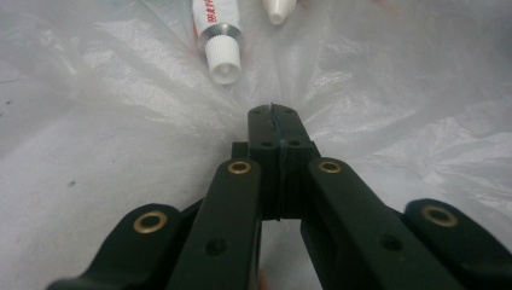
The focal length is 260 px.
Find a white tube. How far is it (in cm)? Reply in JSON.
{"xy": [228, 71], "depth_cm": 11.6}
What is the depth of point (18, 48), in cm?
11.9
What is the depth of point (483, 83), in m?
0.134
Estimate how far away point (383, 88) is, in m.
0.126
